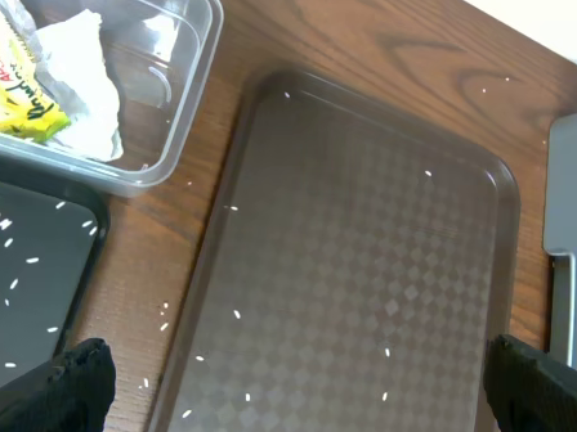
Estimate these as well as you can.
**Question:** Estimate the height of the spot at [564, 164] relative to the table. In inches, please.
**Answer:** 0.8 inches

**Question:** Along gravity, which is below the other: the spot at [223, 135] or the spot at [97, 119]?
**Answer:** the spot at [223, 135]

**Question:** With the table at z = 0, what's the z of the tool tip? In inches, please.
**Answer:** 9.1 inches

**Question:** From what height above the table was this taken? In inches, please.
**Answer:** 12.8 inches

